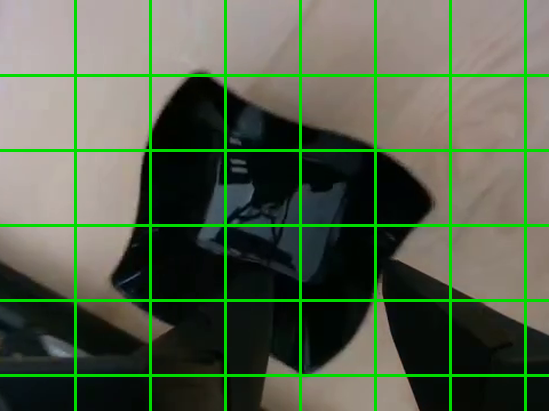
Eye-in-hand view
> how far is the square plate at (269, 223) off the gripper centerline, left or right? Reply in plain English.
Estimate: 18 millimeters to the left.
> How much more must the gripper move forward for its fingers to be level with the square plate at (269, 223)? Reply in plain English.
About 28 millimeters.
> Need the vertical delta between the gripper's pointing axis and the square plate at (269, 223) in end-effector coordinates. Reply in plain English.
5 millimeters up relative to the gripper axis.
